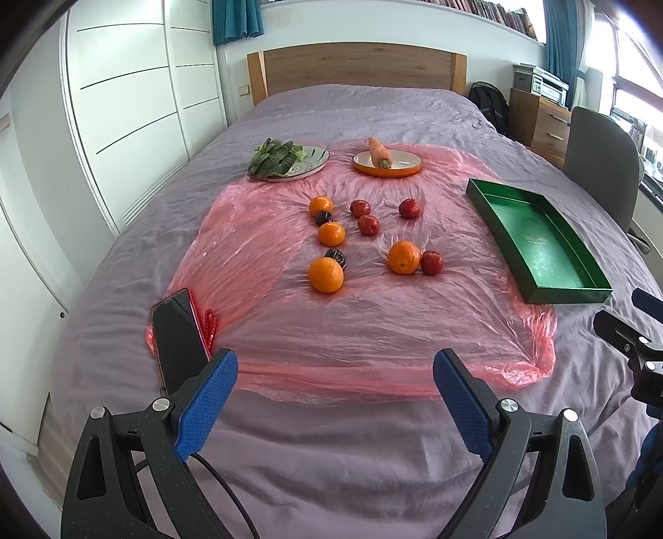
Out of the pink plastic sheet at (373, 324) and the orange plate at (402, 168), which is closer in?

the pink plastic sheet

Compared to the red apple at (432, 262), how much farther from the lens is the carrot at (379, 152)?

about 21.5 cm

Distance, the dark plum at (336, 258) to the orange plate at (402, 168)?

about 34.9 cm

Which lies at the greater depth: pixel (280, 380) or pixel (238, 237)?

pixel (238, 237)

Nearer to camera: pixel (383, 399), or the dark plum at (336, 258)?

pixel (383, 399)

